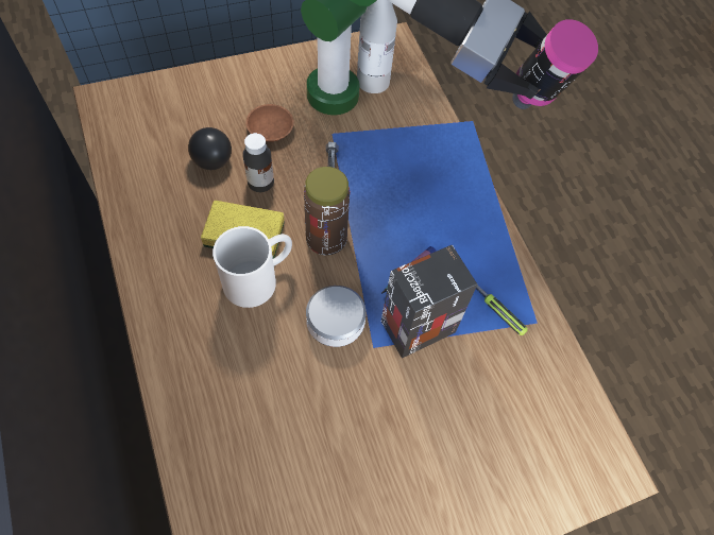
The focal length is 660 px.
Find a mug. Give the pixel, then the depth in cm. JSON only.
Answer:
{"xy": [245, 258], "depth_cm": 99.5}

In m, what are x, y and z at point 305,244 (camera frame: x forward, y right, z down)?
(1.028, -0.079, -0.035)

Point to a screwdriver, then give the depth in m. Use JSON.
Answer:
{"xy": [503, 312], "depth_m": 0.968}

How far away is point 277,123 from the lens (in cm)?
113.3

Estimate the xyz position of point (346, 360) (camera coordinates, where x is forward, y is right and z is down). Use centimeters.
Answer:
(94.1, -1.4, 13.2)

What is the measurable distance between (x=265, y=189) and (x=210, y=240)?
130 mm

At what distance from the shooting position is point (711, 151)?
92.26 inches

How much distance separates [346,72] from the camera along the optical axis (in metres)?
1.102

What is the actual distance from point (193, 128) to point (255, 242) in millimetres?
291

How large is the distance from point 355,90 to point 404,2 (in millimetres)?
320

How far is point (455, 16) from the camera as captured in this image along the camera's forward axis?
0.811 metres

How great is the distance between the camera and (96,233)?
129.6 centimetres

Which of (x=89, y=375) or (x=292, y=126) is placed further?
(x=292, y=126)

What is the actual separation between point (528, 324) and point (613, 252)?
128.7 centimetres

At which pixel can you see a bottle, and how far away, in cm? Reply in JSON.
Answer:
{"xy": [557, 62], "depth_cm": 77.3}

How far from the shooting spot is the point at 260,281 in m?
0.919

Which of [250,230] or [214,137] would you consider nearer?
[250,230]

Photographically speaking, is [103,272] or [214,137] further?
[103,272]

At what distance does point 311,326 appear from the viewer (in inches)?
36.54

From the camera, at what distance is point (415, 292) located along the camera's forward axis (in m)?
0.816
